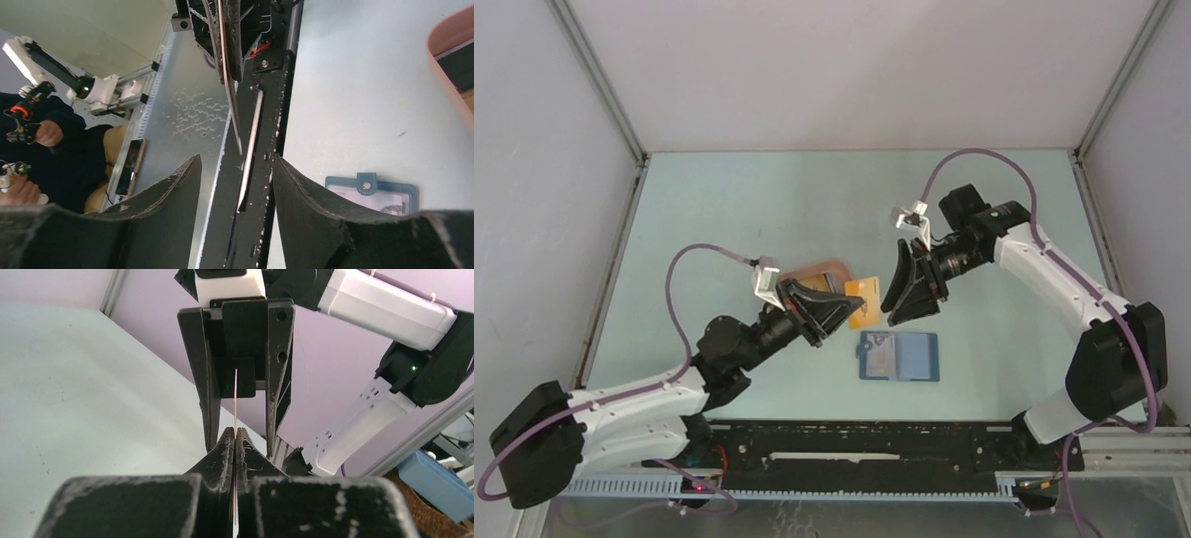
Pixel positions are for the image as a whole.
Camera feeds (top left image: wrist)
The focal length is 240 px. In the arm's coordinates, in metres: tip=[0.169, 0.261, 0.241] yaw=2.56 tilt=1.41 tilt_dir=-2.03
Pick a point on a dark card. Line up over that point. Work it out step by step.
Dark card: at (460, 64)
Going straight down, the gripper lands at: (342, 212)
Error right in the image ≈ 0.168 m
Error up in the image ≈ 0.148 m
Image right, in the arm's axes = (cos(yaw), sin(yaw)) = (cos(2.56), sin(2.56)) = (-0.836, 0.549)
Image up, in the arm's axes = (-sin(yaw), cos(yaw)) = (-0.549, -0.836)
Move = error right × image right + error up × image up = 0.168 × (-0.836, 0.549) + 0.148 × (-0.549, -0.836) = (-0.222, -0.031) m
Goal = tip + move = (0.169, 0.261) + (-0.222, -0.031) = (-0.053, 0.230) m
Length of the move = √((-0.222)² + (-0.031)²) = 0.224 m
Already lined up (within 0.02 m)? 0.224 ≥ 0.02, so no
